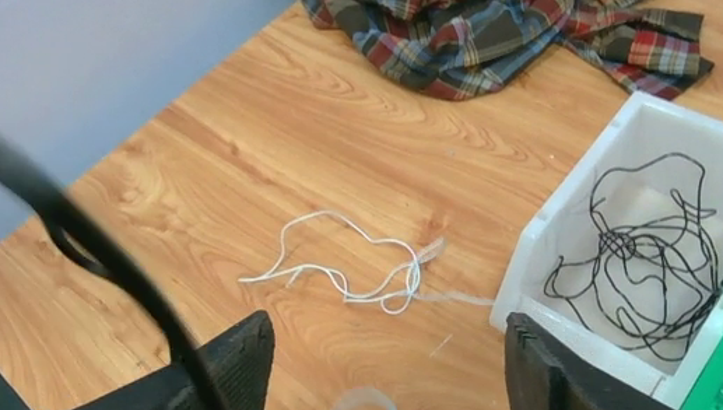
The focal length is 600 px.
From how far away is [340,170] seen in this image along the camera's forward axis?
52.3cm

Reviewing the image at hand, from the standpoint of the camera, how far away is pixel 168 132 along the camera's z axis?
605 millimetres

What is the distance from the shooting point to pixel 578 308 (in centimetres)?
38.8

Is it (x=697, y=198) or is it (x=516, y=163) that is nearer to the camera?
(x=697, y=198)

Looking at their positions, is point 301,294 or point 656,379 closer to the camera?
point 656,379

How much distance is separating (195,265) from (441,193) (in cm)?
20.6

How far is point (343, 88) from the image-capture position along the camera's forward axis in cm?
58.8

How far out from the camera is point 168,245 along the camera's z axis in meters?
0.514

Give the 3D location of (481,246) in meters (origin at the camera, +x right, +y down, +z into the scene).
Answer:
(0.090, 0.032, 0.442)

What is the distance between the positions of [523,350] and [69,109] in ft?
1.934

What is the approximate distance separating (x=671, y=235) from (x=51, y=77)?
54.9cm

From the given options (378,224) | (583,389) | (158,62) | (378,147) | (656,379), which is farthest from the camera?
(158,62)

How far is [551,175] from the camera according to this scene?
0.469 metres

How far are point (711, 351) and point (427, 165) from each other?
27.1cm

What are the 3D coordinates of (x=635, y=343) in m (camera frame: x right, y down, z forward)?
(0.176, 0.088, 0.365)

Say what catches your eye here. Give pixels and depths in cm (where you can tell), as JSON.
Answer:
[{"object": "white bin", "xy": [526, 255], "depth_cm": 34.9}, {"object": "taut black cable", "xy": [106, 270]}]

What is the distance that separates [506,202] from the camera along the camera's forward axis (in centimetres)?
46.2

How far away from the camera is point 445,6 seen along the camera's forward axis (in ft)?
1.922
